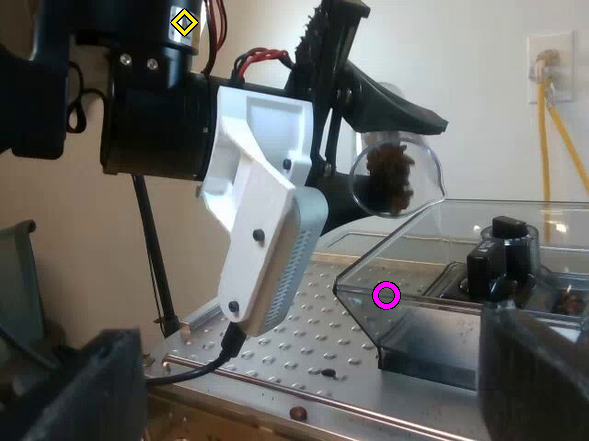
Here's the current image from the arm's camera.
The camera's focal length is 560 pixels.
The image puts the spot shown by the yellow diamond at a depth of 290 mm.
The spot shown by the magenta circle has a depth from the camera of 301 mm.
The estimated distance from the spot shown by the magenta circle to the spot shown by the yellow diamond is 177 mm.
